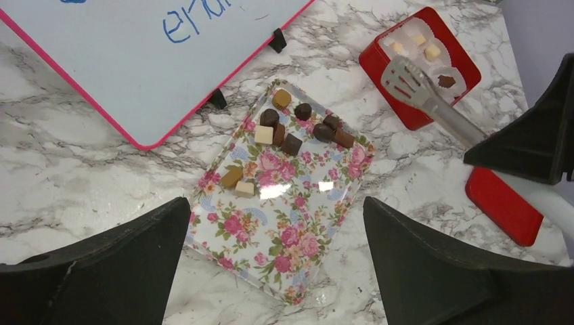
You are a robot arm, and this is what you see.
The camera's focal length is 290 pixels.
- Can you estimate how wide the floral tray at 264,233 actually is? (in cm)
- Best guess: 21.4 centimeters.
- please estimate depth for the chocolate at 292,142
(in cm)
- 45.0 centimeters from the camera.
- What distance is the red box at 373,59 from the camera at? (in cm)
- I'd say 52.6 centimeters.
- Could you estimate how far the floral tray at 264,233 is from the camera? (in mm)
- Roughly 427 millimeters.
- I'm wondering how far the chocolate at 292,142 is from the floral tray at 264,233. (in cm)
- My estimate is 14.2 centimeters.
